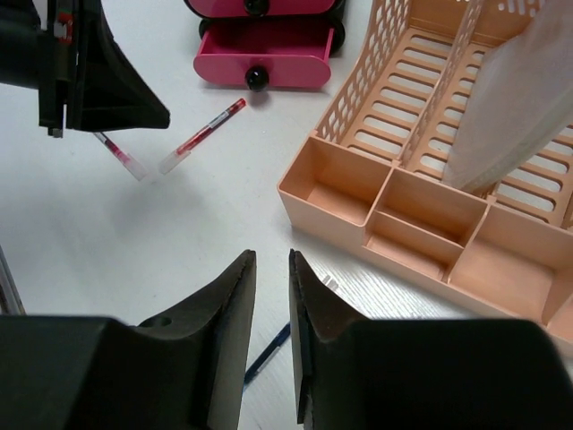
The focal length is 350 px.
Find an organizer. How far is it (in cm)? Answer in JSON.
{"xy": [361, 187], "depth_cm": 35.7}
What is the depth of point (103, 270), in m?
0.405
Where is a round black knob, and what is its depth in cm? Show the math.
Location: (257, 76)
Opposite edges: (257, 66), (257, 91)
Apparent size = 91 - 66 = 25 px
True size: about 2.9 cm
Distance from the camera = focal length * true size / apparent size = 350 * 2.9 / 25 = 40.6 cm
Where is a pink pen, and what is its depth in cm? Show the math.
Location: (180, 154)
Opposite edges: (159, 171), (242, 99)
Apparent size = sqrt((242 - 159)^2 + (171 - 99)^2) = 110 px
True size: about 14.3 cm
Distance from the camera = focal length * true size / apparent size = 350 * 14.3 / 110 = 45.5 cm
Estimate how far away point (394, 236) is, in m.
0.340
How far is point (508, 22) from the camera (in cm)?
39.6
